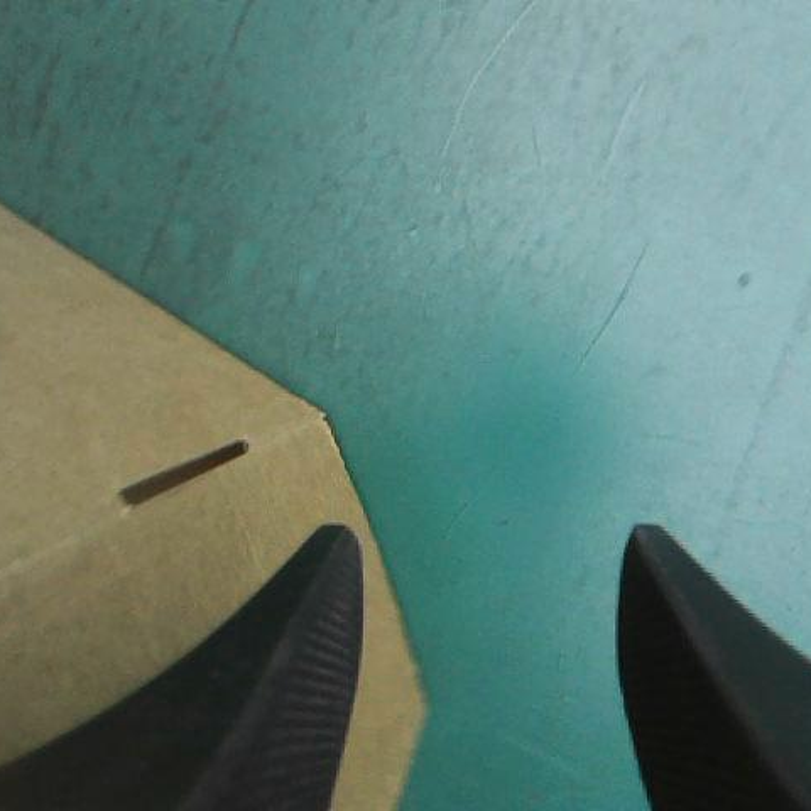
To aim directly at the teal-green cover @ [698, 254], the end effector must shift, in its own camera frame, up.
Horizontally, the teal-green cover @ [698, 254] is offset from the gripper to the right.
Looking down the gripper's axis, the fingertips are behind the teal-green cover @ [698, 254] by 15.0 cm.
